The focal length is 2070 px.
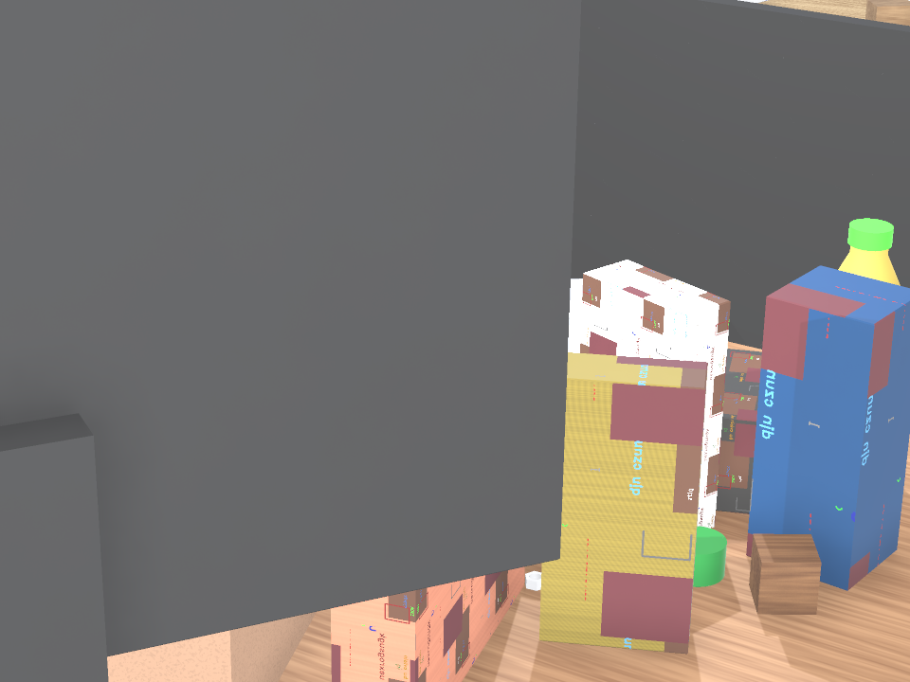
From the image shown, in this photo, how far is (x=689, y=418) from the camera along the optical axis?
121.4 centimetres

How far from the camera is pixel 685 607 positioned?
126.3 cm

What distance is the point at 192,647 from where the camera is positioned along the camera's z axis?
114.1 cm

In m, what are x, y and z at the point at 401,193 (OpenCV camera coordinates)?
(-0.025, -0.068, 0.958)

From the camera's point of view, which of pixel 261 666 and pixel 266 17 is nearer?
pixel 266 17

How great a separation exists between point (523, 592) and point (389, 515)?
340mm

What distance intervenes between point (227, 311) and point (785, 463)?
1.722ft

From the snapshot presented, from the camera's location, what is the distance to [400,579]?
3.405 feet

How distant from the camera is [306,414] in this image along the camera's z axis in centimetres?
98.0

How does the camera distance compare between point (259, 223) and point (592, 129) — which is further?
point (592, 129)

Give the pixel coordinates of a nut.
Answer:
(533, 581)

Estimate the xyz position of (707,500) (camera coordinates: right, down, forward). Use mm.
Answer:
(172, 109, 1413)

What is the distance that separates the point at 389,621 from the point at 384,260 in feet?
0.857

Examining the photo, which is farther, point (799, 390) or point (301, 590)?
point (799, 390)

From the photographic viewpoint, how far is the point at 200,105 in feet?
2.954

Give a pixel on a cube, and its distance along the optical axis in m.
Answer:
(785,574), 1.310 m

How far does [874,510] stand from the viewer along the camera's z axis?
1.351 meters

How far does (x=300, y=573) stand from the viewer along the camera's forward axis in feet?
3.319

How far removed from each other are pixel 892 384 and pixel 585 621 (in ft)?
0.822
